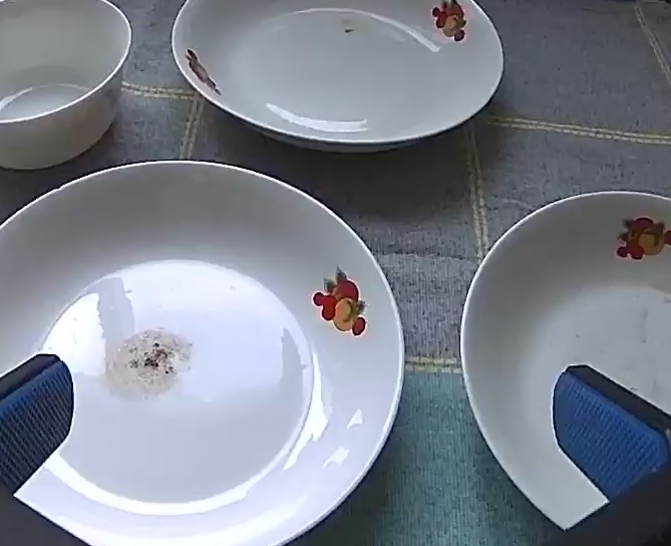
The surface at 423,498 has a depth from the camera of 0.271 metres.
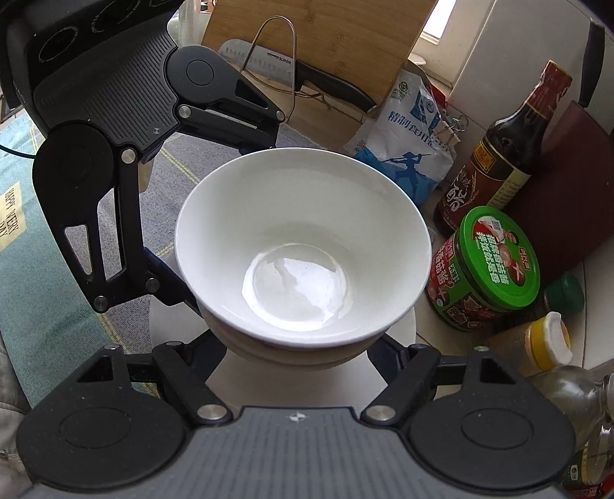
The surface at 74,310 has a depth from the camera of 0.187 metres.
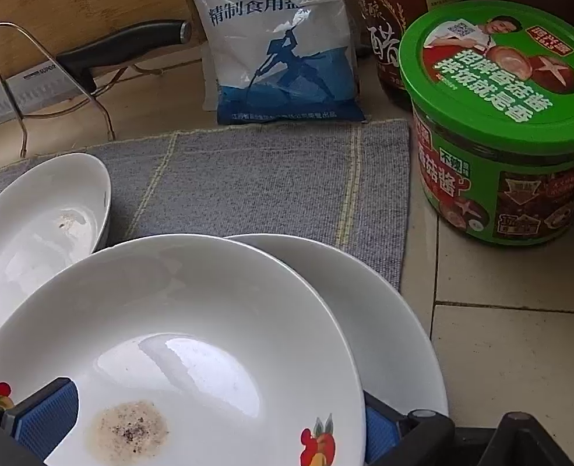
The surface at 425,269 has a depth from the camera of 0.199 metres.
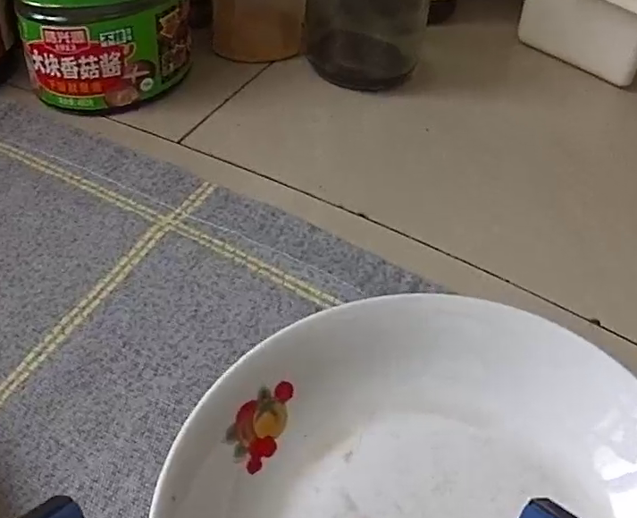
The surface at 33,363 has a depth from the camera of 0.234 metres.
